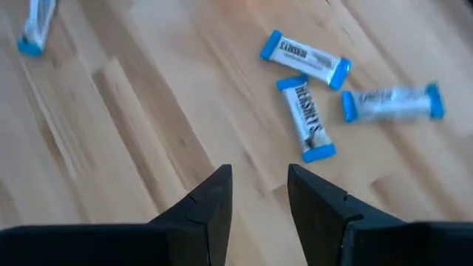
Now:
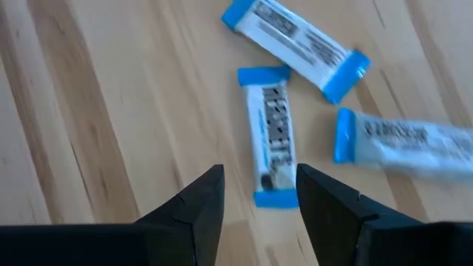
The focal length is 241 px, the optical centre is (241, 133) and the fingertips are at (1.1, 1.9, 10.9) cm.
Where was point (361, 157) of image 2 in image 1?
[361, 115]
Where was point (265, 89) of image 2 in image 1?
[297, 89]
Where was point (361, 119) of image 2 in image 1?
[355, 94]
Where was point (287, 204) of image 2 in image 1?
[325, 154]
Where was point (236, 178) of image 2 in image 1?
[288, 147]
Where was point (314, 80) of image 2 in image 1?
[323, 79]
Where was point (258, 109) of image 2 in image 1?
[295, 101]
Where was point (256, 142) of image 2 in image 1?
[297, 121]
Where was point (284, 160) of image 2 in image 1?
[316, 127]
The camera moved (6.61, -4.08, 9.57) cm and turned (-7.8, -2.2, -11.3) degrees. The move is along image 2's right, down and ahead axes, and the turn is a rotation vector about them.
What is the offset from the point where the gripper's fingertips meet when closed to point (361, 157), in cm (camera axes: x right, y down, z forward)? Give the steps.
Match in image 1: (361, 115)
Lens distortion: small
Without the rotation = (361, 115) rotated by (7.8, 2.2, 11.3) degrees = (379, 107)
Parallax in y = 107 - 157 = -50 px
Pixels from centre = 107 - 133 = -26 px
Depth = (focal length * move down - pixels from centre * move ahead) / parallax = (241 * (-4.08) - (-26) * 9.57) / (-50) = (-983.28 - (-248.82)) / (-50) = -734.46 / (-50) = 14.7 cm
Right of the camera = (x - centre x) * depth / focal length = (361 - 241) * 14.7 / 241 = 7.3 cm
Down from the camera = (y - centre y) * depth / focal length = (157 - 133) * 14.7 / 241 = 1.5 cm
From the fingertips = (right, down, depth) - fingertips = (7.3, 1.5, 14.7) - (1.1, 1.9, 10.9) = (6.2, -0.4, 3.8) cm
Between the fingers? no
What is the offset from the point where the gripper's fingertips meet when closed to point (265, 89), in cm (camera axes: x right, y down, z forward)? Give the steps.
Match in image 1: (297, 89)
Lens distortion: small
Without the rotation = (297, 89) rotated by (7.8, 2.2, 11.3) degrees = (320, 67)
Parallax in x = 320 - 265 = 55 px
Pixels from centre = 320 - 241 = 79 px
Depth = (focal length * move right - pixels from centre * move ahead) / parallax = (241 * 6.61 - 79 * 9.57) / 55 = (1593.01 - 756.03) / 55 = 836.98 / 55 = 15.2 cm
Right of the camera = (x - centre x) * depth / focal length = (265 - 241) * 15.2 / 241 = 1.5 cm
Down from the camera = (y - centre y) * depth / focal length = (89 - 133) * 15.2 / 241 = -2.8 cm
From the fingertips = (right, down, depth) - fingertips = (1.5, -2.8, 15.2) - (1.1, 1.9, 10.9) = (0.4, -4.7, 4.3) cm
Between the fingers? no
